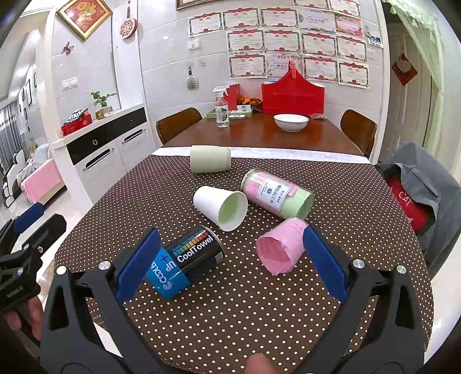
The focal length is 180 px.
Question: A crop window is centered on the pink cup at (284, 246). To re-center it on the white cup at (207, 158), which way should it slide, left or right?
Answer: Left

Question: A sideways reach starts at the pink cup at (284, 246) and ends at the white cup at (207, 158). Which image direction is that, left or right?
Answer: Left

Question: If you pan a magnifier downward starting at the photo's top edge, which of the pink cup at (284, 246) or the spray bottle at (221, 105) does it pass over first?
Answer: The spray bottle

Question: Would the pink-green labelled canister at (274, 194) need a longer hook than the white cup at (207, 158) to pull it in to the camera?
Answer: No

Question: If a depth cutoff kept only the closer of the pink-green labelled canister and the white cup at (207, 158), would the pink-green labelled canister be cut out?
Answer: No

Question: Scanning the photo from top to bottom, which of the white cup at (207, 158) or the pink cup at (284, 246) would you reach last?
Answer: The pink cup

